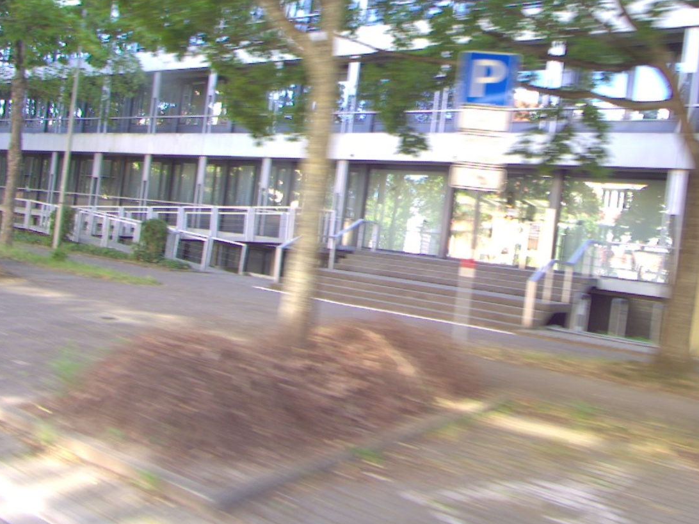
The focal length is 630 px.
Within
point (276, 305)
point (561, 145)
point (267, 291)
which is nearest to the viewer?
point (561, 145)

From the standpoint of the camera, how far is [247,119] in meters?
11.1

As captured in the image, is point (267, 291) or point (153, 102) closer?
point (267, 291)

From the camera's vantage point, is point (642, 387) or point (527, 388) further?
point (642, 387)

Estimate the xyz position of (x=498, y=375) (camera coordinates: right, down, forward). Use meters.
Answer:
(1.86, 1.35, 7.65)

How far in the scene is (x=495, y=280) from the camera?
1645 cm

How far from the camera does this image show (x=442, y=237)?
68.5 ft

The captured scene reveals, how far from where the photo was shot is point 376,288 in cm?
1626

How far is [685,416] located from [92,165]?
3361 centimetres

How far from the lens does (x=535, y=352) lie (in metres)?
9.68

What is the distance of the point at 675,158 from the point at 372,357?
12.7 metres

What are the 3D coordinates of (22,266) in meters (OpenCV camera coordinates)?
(-7.87, 0.12, 16.75)

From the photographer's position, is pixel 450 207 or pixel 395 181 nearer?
pixel 450 207

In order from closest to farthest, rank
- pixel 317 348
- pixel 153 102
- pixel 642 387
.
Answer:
pixel 317 348 < pixel 642 387 < pixel 153 102

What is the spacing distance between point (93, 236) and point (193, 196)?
431cm

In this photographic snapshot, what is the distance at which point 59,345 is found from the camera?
7601 mm

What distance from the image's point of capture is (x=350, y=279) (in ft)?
56.5

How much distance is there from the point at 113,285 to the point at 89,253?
9130 mm

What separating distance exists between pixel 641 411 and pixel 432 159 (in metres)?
14.4

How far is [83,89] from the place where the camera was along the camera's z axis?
20.8 metres

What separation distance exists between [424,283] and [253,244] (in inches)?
333

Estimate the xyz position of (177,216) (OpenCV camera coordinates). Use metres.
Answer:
(-7.63, -1.98, 30.07)

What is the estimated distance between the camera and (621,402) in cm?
659
